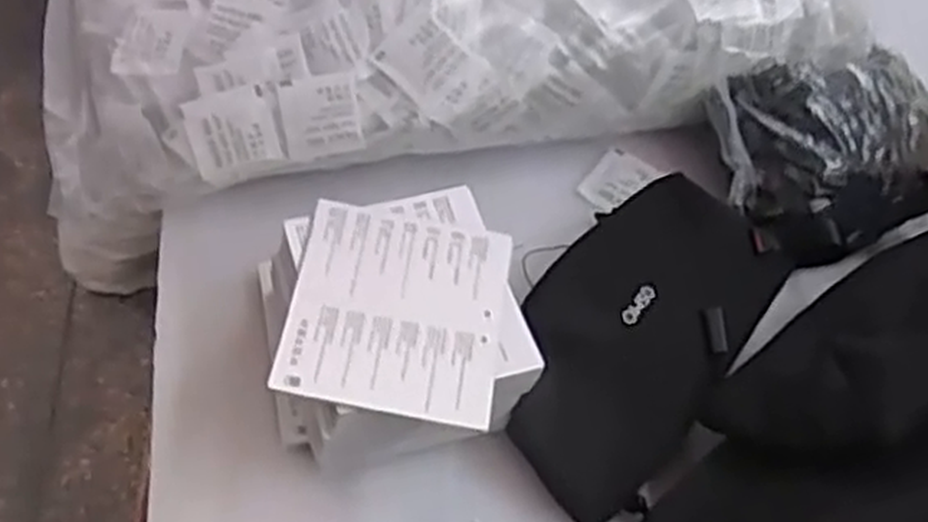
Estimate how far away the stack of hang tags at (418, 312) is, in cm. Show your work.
Edge pixels: (267, 382), (522, 315)
Actual span ≈ 12.1 cm
Apparent span = √((522 − 267)² + (382 − 315)²) = 264 px
Focal length ≈ 980 px
Depth = focal length × actual span / apparent span = 980 × 12.1 / 264 = 44.9 cm
